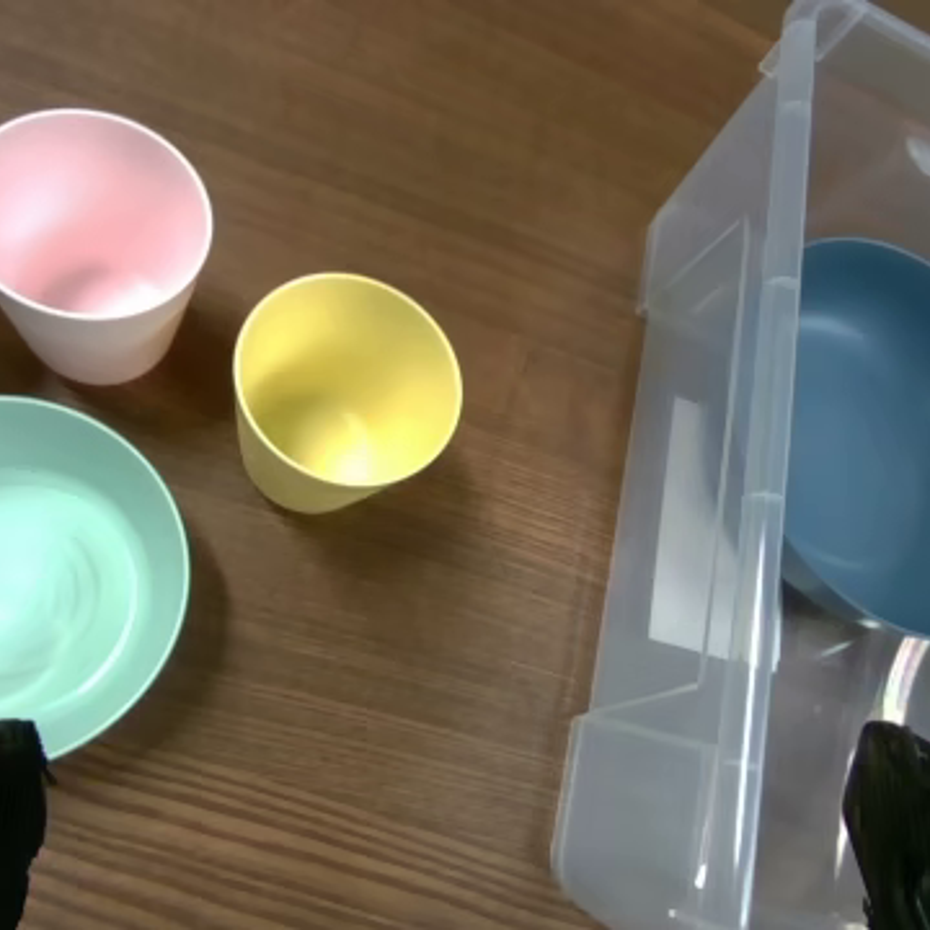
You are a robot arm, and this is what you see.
the yellow cup located at (342, 362) L-R distance from jaws:
left: 1.7 in
finger alignment to the pink cup located at (78, 202):
left: 5.4 in and up: 1.0 in
